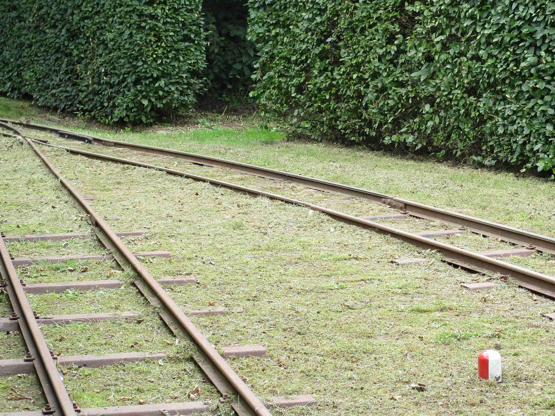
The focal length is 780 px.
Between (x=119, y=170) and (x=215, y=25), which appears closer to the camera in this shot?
(x=119, y=170)

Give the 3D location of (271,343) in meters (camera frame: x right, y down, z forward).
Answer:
(-0.04, 0.93, 5.35)

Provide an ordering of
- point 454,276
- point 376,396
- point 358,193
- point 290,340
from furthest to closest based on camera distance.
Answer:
point 358,193, point 454,276, point 290,340, point 376,396

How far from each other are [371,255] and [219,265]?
4.82 ft

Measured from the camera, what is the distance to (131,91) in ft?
63.4

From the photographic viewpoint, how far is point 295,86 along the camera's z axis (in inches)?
662

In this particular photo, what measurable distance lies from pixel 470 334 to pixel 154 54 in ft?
49.8

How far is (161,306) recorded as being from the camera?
598 centimetres

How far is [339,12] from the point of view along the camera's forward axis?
15284mm

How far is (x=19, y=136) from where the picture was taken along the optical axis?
1632cm

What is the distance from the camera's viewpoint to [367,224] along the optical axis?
27.7ft

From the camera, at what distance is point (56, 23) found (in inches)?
888

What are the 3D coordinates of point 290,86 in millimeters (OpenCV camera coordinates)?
(281, -2598, 16858)

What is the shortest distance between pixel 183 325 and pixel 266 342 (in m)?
0.59

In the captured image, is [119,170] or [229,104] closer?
[119,170]

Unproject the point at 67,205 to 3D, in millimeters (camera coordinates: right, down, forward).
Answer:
(-2630, -33, 9782)

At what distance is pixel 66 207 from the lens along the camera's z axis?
9649 millimetres

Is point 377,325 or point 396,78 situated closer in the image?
point 377,325

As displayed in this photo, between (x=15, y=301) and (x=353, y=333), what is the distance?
8.64 feet

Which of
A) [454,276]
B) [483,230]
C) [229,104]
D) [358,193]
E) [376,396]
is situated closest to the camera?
[376,396]

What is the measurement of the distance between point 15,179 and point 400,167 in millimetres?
6107

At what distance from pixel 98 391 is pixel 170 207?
209 inches

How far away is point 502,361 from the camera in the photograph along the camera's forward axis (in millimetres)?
4974
